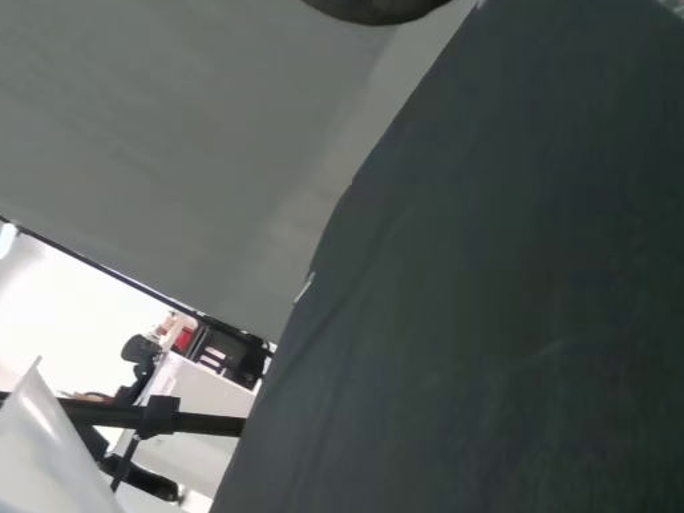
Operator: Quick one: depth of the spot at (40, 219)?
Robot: 2.0 meters, roughly.
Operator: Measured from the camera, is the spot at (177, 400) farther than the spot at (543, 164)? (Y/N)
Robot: Y
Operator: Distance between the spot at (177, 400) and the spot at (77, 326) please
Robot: 4.8 meters
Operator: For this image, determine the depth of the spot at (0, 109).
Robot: It's 1.7 meters away.
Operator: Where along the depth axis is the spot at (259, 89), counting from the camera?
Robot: Approximately 1.4 meters.
